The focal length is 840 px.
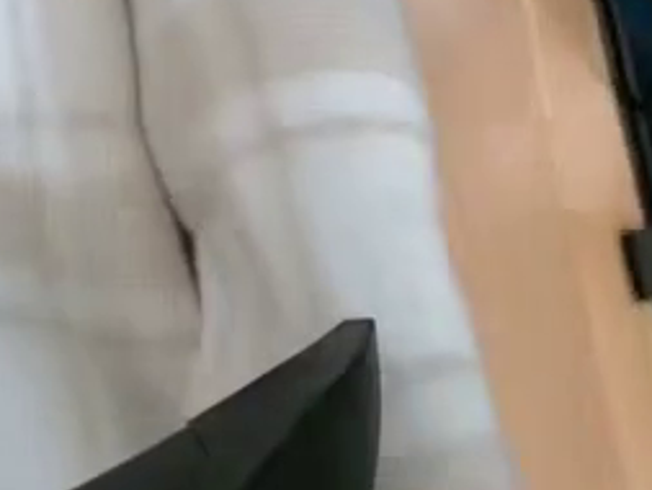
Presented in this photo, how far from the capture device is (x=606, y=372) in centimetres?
26.0

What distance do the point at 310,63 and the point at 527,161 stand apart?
0.113 metres

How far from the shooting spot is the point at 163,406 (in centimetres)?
17.2

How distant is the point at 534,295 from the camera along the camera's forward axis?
24.6cm

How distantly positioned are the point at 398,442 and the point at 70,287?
6.8 centimetres

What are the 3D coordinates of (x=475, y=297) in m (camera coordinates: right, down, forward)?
(0.042, 0.015, 0.230)

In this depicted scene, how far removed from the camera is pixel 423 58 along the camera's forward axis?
237mm

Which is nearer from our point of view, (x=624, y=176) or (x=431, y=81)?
(x=431, y=81)

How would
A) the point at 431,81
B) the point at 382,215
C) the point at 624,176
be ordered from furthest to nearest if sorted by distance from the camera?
the point at 624,176, the point at 431,81, the point at 382,215

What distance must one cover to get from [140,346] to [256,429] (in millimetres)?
100

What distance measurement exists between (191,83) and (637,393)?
0.183m

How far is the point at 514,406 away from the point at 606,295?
62 mm

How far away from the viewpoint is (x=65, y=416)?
6.29 inches

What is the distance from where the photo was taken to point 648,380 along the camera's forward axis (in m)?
0.273

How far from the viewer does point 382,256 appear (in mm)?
158

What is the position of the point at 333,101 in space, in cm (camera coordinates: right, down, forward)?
(0.2, -2.8, 16.4)

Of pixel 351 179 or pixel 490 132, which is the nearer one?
pixel 351 179

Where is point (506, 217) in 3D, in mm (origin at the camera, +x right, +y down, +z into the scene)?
(54, -8, 246)

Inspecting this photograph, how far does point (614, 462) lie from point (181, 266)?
15.5 cm

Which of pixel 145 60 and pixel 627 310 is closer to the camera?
pixel 145 60

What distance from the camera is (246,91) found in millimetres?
165

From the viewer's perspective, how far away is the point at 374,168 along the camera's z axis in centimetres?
16.3

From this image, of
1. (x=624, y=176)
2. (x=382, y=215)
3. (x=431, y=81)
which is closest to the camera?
(x=382, y=215)
